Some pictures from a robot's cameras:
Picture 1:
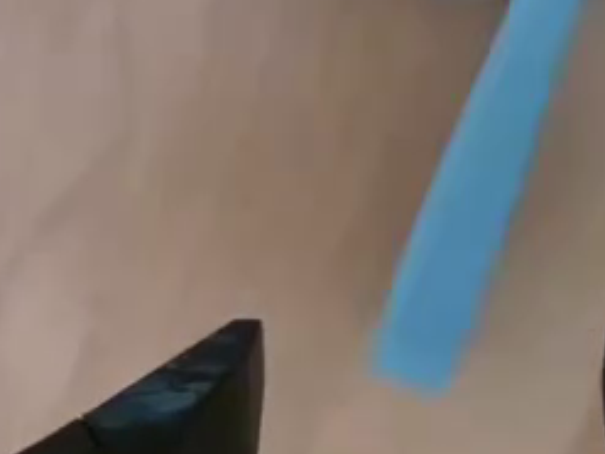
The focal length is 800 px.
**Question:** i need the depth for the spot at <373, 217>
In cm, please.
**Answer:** ~14.1 centimeters.

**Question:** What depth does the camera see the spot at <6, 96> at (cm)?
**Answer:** ~14.1 centimeters.

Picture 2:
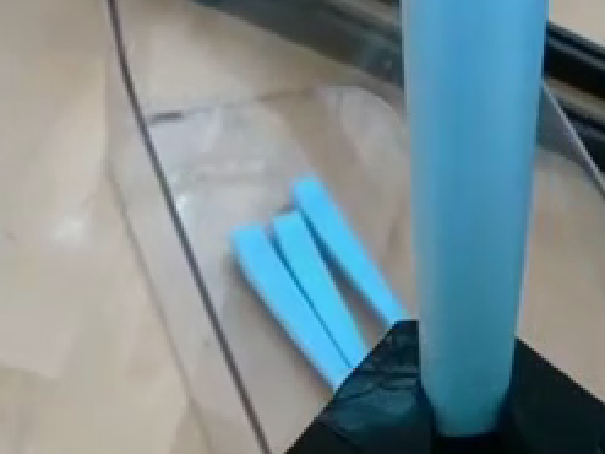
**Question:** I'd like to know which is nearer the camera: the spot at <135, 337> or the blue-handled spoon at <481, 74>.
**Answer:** The blue-handled spoon at <481, 74>.

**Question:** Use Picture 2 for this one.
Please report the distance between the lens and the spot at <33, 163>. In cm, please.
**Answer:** ~33.5 centimeters.

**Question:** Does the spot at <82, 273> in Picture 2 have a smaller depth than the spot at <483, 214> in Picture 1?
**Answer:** No.

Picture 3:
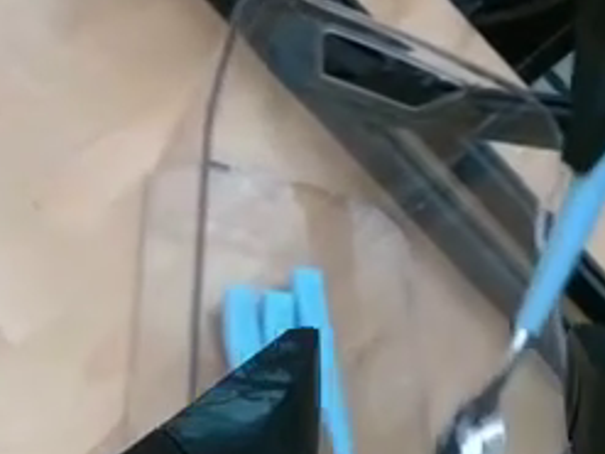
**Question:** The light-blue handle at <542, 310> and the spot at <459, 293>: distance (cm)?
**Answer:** ~18.3 centimeters.

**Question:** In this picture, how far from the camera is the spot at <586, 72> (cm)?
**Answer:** ~23.5 centimeters.

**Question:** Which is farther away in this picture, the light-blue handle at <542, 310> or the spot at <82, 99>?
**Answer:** The spot at <82, 99>.

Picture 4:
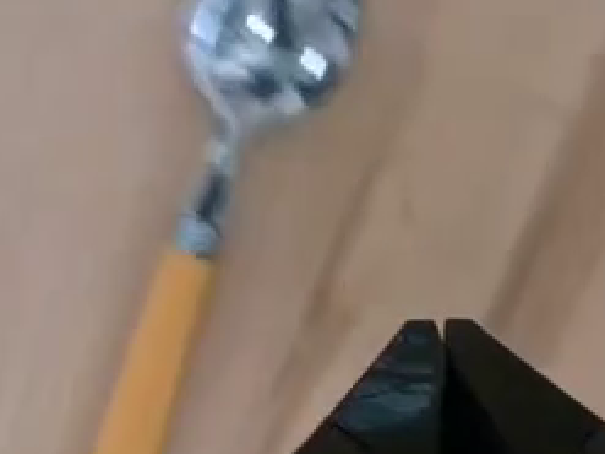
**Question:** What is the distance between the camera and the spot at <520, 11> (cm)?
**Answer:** ~21.3 centimeters.

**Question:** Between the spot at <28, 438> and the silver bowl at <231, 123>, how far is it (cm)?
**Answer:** ~9.8 centimeters.

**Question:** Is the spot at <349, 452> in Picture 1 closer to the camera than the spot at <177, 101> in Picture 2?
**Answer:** Yes.

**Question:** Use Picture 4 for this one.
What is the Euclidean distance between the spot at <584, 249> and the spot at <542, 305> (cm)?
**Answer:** ~2.0 centimeters.

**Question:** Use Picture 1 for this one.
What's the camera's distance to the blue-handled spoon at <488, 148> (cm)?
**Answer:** ~12.8 centimeters.

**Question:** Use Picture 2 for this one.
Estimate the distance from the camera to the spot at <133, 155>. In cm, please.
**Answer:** ~34.9 centimeters.

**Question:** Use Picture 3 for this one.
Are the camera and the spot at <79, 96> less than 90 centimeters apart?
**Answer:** Yes.

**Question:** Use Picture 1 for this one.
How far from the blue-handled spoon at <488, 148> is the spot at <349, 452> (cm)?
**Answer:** ~6.5 centimeters.

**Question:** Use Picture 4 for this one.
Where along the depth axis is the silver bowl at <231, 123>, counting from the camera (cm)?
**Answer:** ~21.0 centimeters.

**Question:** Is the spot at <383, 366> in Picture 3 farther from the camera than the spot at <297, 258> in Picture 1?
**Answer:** Yes.

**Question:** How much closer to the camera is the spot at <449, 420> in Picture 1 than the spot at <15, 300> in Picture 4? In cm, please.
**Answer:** 6.1 centimeters.

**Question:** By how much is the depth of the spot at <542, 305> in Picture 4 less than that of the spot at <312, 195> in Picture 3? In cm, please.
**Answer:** 19.3 centimeters.

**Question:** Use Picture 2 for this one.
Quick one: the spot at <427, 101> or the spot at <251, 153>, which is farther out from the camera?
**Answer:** The spot at <251, 153>.

